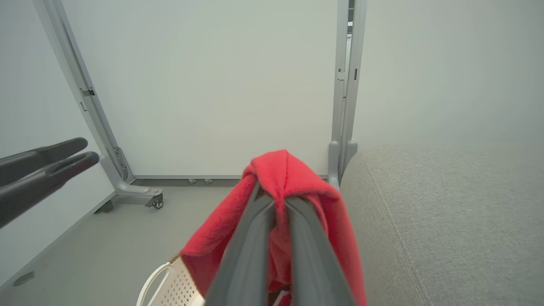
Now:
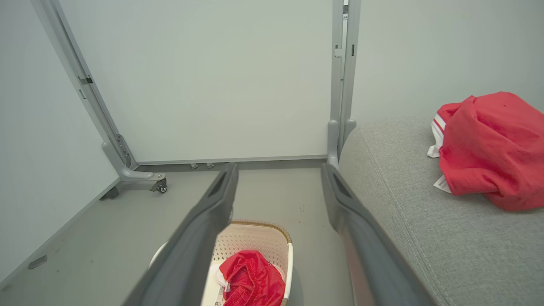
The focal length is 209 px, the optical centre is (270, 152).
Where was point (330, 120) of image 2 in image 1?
[331, 141]
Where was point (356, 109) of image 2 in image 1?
[357, 132]
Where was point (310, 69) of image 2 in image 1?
[313, 91]
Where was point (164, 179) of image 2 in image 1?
[160, 194]
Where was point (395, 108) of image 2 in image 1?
[397, 132]
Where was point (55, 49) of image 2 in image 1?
[59, 61]
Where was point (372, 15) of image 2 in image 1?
[375, 41]
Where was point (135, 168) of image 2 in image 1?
[131, 181]
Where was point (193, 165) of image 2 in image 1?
[190, 180]
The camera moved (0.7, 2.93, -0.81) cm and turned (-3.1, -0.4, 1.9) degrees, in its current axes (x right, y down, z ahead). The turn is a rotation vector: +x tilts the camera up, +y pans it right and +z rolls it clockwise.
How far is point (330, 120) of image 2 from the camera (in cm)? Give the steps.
Same point in image 1: (331, 141)
Lens distortion: small
With the camera's turn undone = (331, 141) rotated by (3.1, 0.4, -1.9) degrees = (332, 128)
Shift in y = 128 - 120 = 8 px, too small to triangulate
Depth ≈ 81.6 cm
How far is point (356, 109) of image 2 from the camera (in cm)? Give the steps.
Same point in image 1: (357, 132)
Lens distortion: small
With the camera's turn undone = (357, 132) rotated by (3.1, 0.4, -1.9) degrees = (358, 118)
Shift in y = 118 - 109 = 9 px, too small to triangulate
Depth ≈ 78.2 cm
